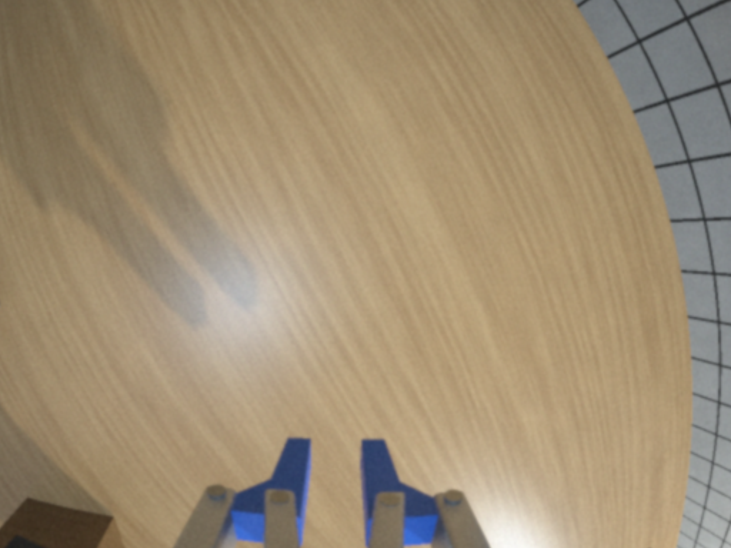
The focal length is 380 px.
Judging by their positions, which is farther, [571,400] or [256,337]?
[571,400]

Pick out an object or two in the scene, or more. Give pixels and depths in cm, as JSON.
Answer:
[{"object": "block", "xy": [60, 535], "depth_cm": 8.7}]

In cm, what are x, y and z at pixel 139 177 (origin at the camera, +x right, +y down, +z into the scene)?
(-7.8, -3.4, 11.1)

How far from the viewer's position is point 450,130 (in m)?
0.14

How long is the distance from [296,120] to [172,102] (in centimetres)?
4.6

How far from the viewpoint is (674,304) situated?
180 millimetres

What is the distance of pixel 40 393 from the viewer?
0.341ft

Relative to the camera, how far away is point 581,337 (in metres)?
0.16

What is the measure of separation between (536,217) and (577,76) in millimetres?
85

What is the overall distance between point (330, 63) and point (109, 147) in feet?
0.29

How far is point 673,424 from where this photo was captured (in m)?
0.19

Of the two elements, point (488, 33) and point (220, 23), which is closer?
point (220, 23)

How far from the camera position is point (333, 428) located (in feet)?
0.43

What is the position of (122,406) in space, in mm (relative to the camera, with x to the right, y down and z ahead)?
(-90, 50, 113)

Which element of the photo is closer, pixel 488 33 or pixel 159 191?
pixel 159 191

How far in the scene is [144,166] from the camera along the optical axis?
0.11m

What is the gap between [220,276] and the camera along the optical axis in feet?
0.39

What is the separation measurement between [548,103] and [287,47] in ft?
0.39
